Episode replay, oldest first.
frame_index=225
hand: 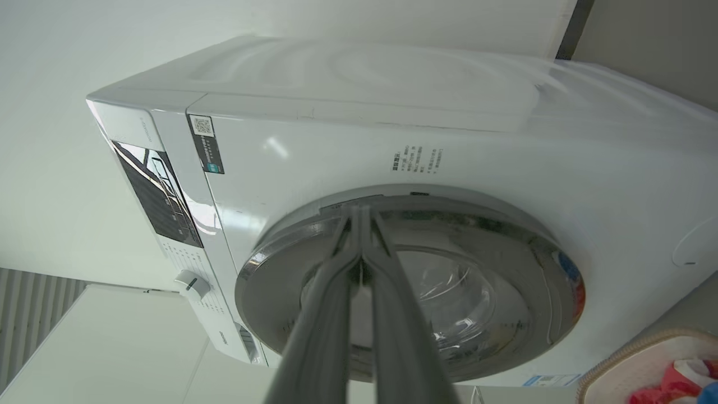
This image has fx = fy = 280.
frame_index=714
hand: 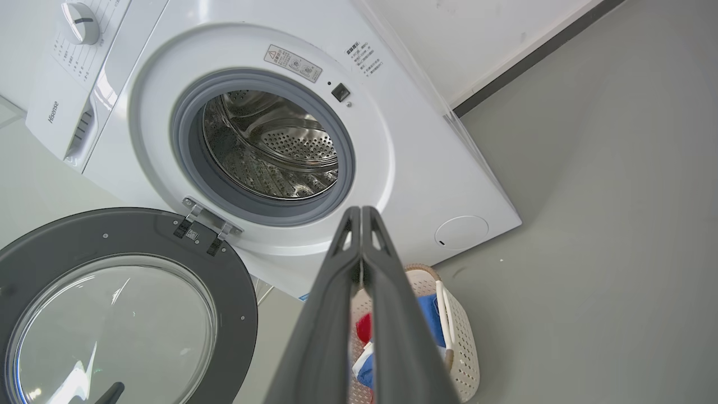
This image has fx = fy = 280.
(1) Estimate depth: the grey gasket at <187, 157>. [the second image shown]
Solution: 53.1 cm.
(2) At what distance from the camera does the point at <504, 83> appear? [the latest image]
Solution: 94.6 cm.
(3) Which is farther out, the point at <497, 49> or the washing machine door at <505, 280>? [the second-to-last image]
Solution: The point at <497, 49>.
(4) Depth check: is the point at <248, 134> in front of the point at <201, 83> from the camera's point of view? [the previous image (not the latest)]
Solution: Yes.
